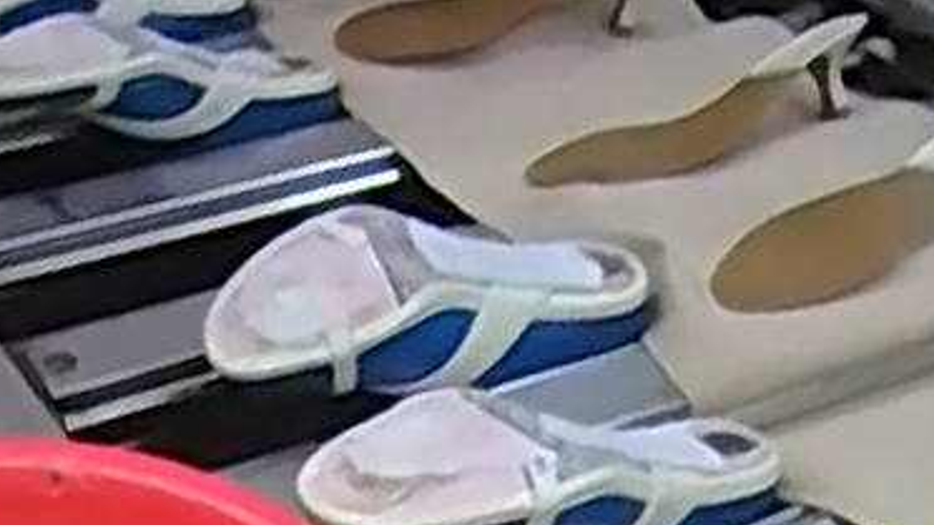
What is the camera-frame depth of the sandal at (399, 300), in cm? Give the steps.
Edges: (224, 283), (641, 334)
Real span parallel to the image plane ≈ 19.6 cm
Span in the image = √((641 - 224)² + (334 - 283)²) = 420 px
Focal length ≈ 1830 px
Distance = focal length · real span / span in the image = 1830 · 19.6 / 420 = 85.4 cm
